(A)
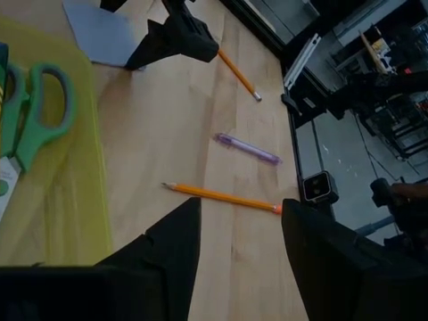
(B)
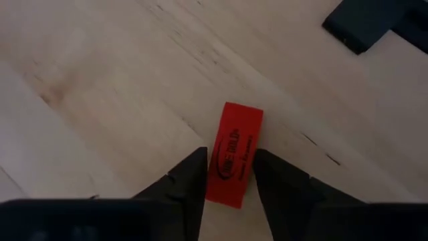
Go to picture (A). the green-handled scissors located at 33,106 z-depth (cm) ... 22.7
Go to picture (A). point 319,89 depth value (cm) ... 84.3
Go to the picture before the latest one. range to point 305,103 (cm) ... 86.3
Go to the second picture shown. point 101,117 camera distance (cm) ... 11.8
